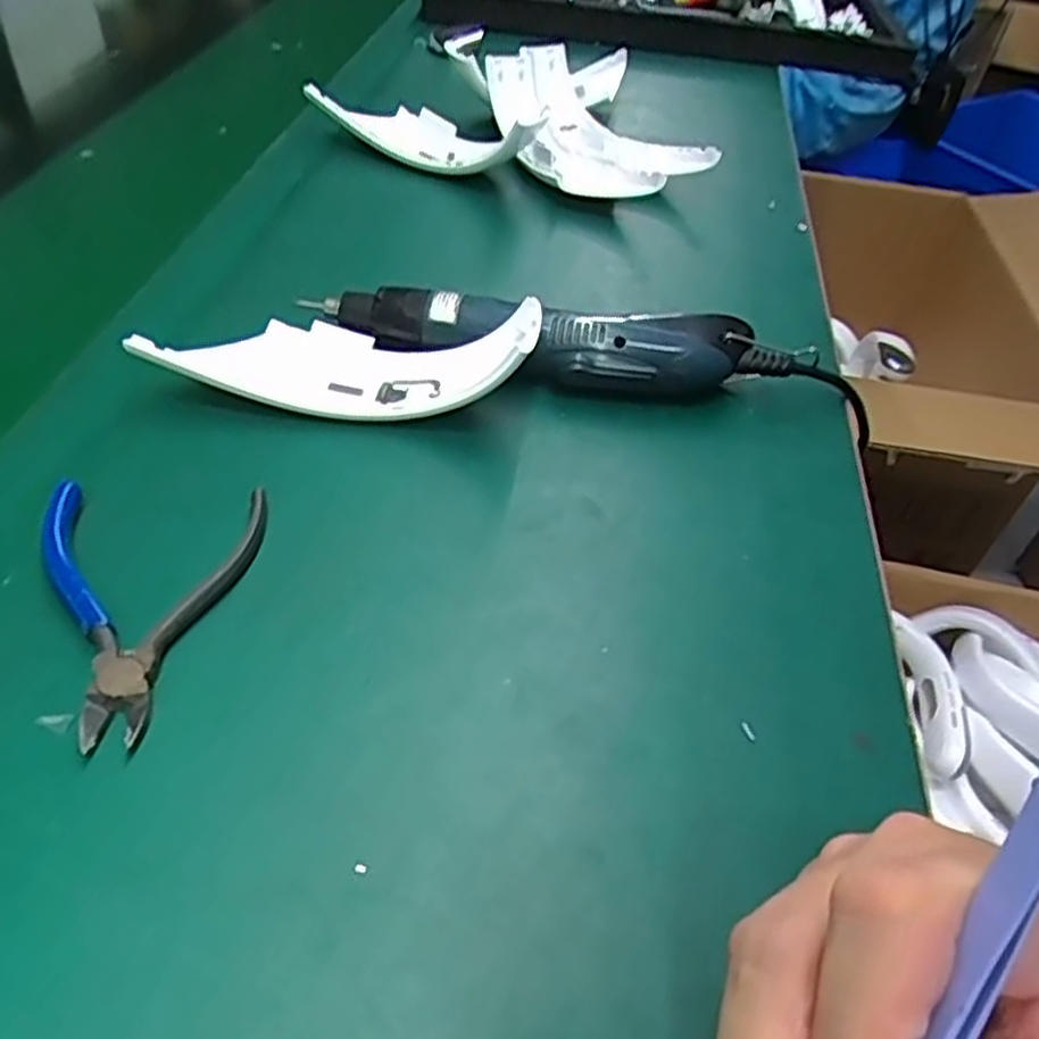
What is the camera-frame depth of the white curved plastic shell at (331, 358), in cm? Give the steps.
Edges: (121, 347), (543, 311)
Physical size across the line of sight: about 19.9 cm
Size in pixels = sqrt((543 - 121)^2 + (347 - 311)^2) = 424 px
Focal length: about 830 px
Distance from the camera = focal length * physical size / size in pixels = 830 * 19.9 / 424 = 39.0 cm
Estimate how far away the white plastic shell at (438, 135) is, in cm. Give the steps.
Edges: (303, 94), (539, 131)
Physical size across the line of sight: about 16.9 cm
Size in pixels = sqrt((539 - 303)^2 + (131 - 94)^2) = 239 px
Distance from the camera = focal length * physical size / size in pixels = 830 * 16.9 / 239 = 58.7 cm
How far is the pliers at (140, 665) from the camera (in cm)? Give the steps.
Edges: (80, 487), (80, 754)
Physical size across the line of sight: about 9.8 cm
Size in pixels = 754 - 487 = 267 px
Distance from the camera = focal length * physical size / size in pixels = 830 * 9.8 / 267 = 30.5 cm
